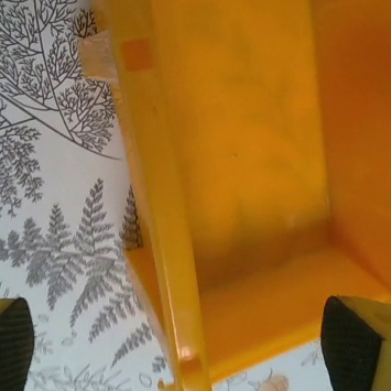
Q: in the gripper frame, how should the end effector translate to align with the yellow-orange bin near (155,172), in centimetres? Number only. Count right and down as positive.
[-0.5, -2.2]
How far past the fingertips, in the pointing direction, is the yellow-orange bin near (155,172), in centimetres? Number only.
2.6
